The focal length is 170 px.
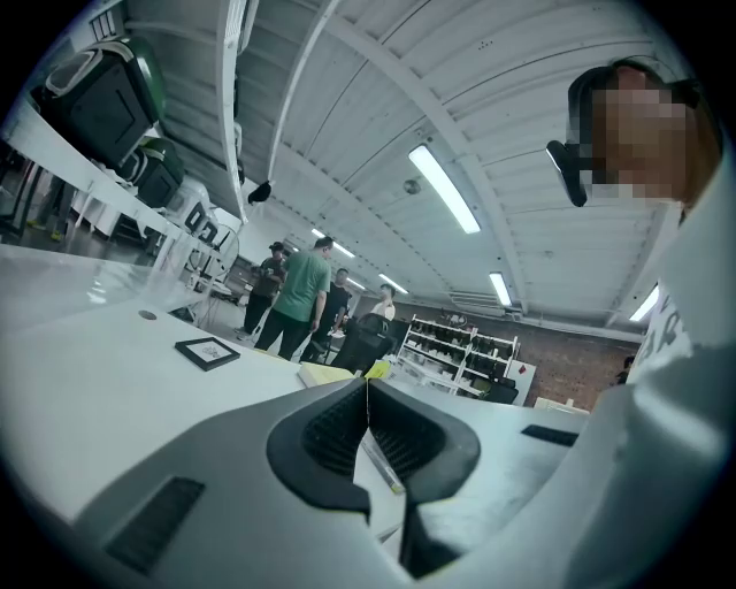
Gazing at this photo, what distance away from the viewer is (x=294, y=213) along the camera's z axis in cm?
406.0

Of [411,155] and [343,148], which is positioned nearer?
[411,155]

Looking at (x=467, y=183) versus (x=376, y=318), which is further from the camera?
(x=467, y=183)

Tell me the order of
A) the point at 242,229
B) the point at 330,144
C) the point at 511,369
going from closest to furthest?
the point at 242,229 < the point at 330,144 < the point at 511,369

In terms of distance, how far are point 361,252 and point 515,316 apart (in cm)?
424.6

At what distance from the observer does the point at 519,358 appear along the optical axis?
299.0 centimetres

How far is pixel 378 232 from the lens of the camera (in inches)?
126.49

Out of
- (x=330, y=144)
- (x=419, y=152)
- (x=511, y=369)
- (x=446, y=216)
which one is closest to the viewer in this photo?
(x=419, y=152)

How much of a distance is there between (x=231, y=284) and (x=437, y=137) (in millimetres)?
5423

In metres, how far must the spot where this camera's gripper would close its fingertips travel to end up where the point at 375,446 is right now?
0.346

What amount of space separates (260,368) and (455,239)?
3108mm

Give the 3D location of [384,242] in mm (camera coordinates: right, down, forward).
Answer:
(413, -1138, 3738)

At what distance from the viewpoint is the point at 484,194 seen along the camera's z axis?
58.24 inches

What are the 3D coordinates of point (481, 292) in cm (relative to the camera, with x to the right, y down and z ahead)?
(290.0, -2.2, 391.9)

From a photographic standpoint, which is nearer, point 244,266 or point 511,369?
point 511,369

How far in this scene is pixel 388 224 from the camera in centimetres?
315.5

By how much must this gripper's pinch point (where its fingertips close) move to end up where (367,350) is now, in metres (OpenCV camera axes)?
(0.004, 0.414, 1.283)

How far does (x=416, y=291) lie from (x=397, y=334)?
1.445 meters

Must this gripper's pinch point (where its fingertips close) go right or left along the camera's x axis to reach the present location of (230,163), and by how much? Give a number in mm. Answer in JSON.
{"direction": "left", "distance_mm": 652}

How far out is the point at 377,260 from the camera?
4.776 m

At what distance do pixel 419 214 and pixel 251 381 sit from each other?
9.343 ft

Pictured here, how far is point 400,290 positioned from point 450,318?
62.51 inches

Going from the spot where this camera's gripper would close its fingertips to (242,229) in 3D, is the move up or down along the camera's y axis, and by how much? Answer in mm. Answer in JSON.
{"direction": "up", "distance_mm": 704}

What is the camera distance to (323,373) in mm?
539

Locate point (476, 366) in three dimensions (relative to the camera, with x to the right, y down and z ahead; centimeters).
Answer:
(243.9, 160.6, 330.1)

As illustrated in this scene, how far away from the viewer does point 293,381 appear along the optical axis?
47.6 cm

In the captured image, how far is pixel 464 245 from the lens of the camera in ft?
8.919
